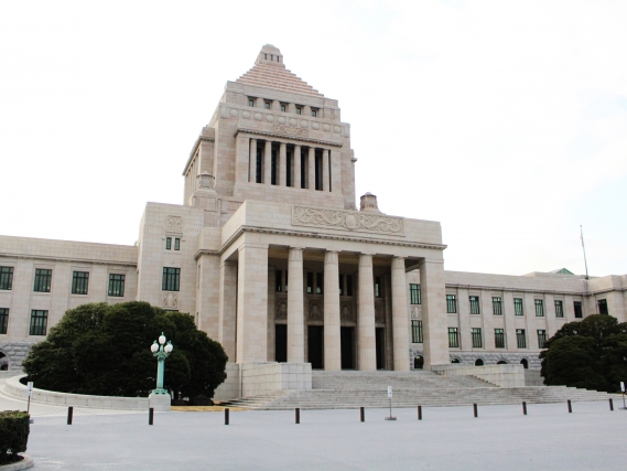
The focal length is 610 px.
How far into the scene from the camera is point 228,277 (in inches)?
1773

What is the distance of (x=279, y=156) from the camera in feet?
183

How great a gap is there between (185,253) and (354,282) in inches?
537

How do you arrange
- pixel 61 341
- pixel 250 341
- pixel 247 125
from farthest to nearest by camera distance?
pixel 247 125, pixel 250 341, pixel 61 341

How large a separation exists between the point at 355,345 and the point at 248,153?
64.4 ft

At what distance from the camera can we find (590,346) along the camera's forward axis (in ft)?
145

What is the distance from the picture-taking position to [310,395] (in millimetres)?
30798

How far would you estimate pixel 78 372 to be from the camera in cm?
3076

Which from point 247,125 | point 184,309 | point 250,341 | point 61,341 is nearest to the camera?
point 61,341

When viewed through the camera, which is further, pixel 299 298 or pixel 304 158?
pixel 304 158

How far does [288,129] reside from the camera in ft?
183

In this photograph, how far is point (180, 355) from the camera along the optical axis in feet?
102

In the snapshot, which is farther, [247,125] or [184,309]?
[247,125]

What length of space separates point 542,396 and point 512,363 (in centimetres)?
2558

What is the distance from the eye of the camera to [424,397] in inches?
1285

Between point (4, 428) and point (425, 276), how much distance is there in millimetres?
36912

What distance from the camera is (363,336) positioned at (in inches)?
1653

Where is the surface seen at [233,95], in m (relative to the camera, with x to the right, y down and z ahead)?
(-7.65, -13.30, 57.61)

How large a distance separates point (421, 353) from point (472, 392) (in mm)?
21312

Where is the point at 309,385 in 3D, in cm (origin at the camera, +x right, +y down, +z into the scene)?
(-24, 799, 3238)

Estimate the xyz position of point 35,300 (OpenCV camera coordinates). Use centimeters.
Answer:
(-2141, 501, 4649)

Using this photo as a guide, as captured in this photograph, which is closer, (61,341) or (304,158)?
(61,341)

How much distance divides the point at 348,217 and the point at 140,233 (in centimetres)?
1730
